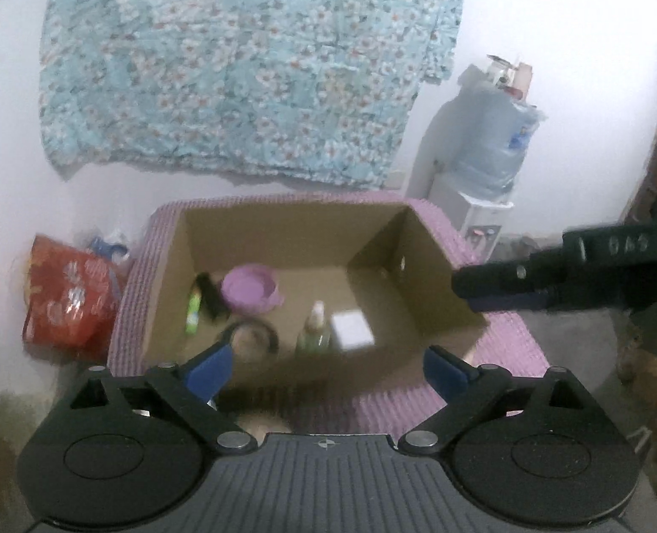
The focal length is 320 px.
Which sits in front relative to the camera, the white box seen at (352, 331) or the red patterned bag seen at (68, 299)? white box
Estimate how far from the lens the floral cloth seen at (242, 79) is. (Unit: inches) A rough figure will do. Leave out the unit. 31
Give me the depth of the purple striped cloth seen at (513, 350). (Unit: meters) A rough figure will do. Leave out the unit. 0.38
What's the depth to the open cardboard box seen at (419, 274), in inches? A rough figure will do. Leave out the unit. 15
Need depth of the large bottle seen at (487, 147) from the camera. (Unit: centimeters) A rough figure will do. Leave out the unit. 91
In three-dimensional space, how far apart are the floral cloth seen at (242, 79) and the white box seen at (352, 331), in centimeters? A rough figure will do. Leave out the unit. 79
